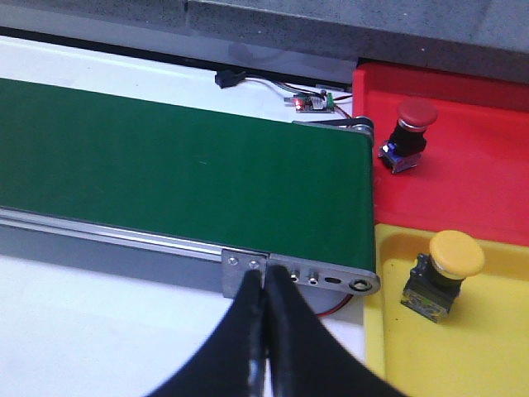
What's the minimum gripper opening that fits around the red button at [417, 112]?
Approx. 3.6 cm.
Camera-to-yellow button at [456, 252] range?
Approx. 29.0 cm.
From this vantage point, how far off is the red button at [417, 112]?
Approx. 39.3 cm.
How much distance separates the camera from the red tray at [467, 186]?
Approx. 43.7 cm.
